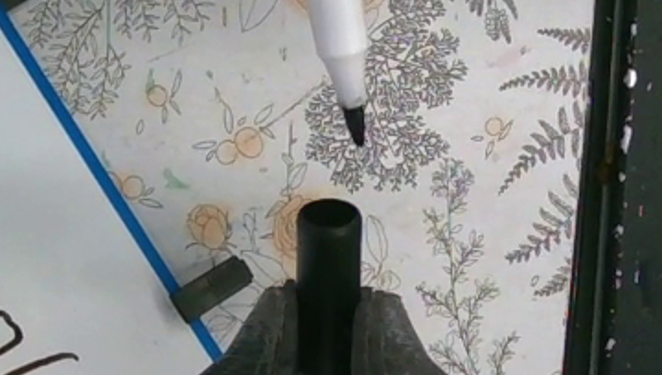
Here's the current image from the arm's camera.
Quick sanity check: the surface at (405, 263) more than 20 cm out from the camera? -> Yes.
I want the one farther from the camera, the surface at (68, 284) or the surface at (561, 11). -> surface at (561, 11)
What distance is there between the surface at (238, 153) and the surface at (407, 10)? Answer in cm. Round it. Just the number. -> 9
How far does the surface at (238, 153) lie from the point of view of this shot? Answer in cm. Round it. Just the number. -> 33
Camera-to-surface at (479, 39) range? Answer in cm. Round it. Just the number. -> 33
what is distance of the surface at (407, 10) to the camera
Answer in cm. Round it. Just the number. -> 33
